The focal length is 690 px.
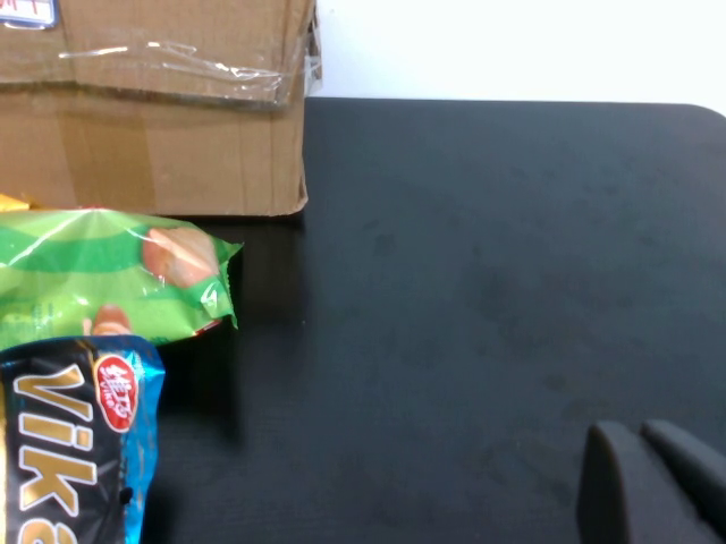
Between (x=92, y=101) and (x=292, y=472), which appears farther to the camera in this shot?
(x=92, y=101)

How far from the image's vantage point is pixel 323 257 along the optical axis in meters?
0.440

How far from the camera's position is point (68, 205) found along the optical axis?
45.9cm

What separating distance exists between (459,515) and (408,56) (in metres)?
0.431

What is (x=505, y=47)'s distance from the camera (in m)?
0.619

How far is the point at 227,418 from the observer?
337mm

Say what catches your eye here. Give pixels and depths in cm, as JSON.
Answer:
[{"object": "blue bag", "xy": [68, 435], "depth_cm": 28.5}]

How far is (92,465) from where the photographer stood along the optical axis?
280 millimetres

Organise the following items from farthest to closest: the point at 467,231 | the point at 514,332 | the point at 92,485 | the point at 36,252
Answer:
1. the point at 467,231
2. the point at 514,332
3. the point at 36,252
4. the point at 92,485

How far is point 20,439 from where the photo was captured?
0.912 feet

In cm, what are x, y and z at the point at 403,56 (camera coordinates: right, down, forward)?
(3.8, -20.6, 61.0)

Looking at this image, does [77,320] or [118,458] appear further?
[77,320]

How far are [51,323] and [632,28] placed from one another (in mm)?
548

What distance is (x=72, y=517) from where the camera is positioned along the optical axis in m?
0.264

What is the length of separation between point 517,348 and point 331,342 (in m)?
0.105

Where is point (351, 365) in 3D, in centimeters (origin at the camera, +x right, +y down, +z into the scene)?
(-0.5, 4.1, 37.0)

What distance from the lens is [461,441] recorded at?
339 mm

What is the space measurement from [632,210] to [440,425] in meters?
0.262
